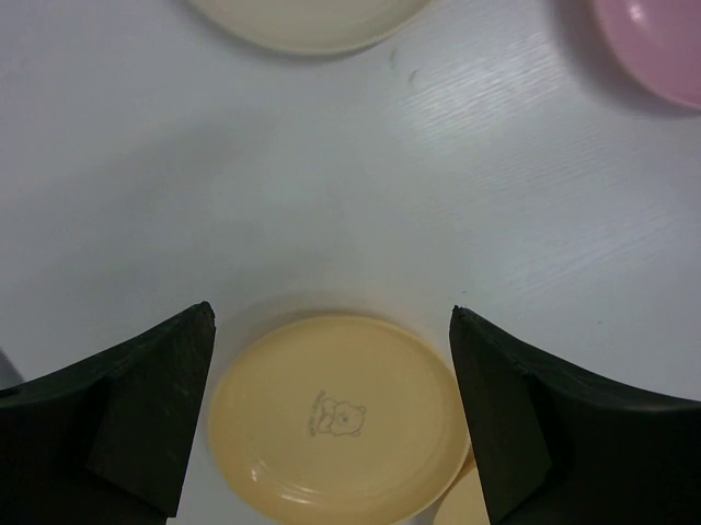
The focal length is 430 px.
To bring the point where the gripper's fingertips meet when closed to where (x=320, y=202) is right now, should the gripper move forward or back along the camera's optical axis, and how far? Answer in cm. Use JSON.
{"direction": "forward", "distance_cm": 14.4}

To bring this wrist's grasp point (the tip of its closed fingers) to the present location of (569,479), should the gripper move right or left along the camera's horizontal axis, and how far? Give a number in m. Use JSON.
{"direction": "right", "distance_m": 0.042}

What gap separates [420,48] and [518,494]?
0.838 feet

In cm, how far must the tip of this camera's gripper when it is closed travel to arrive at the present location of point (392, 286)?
16.7

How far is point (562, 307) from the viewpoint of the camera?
0.32 meters

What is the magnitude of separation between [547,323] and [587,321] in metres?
0.03

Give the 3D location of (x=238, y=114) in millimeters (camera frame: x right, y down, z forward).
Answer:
(-75, -96, 275)

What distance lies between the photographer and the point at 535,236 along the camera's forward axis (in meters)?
0.30

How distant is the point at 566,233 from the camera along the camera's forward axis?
30.4cm

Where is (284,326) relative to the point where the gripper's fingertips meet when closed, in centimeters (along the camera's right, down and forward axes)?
(-4.2, 2.6, 15.1)

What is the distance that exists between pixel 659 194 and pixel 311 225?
0.804 feet

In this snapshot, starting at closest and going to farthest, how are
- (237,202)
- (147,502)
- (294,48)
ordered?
(147,502)
(294,48)
(237,202)

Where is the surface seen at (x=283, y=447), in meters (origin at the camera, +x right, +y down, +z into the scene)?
(-0.058, 0.150, 0.346)

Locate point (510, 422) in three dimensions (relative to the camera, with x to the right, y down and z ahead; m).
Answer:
(0.034, 0.035, 0.094)

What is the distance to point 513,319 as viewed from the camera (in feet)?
1.06

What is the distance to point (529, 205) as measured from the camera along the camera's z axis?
29.8 centimetres

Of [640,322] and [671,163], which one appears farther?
[640,322]

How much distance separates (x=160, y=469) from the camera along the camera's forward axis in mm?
104

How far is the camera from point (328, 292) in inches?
12.30

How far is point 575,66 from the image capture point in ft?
0.89

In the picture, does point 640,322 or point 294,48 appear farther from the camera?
point 640,322

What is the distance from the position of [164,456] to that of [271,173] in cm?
21.0

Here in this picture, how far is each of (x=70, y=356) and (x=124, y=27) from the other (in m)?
0.23

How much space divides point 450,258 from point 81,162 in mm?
258

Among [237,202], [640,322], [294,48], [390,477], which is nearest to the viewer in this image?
[294,48]

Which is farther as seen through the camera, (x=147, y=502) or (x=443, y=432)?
(x=443, y=432)

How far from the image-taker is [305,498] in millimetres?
357
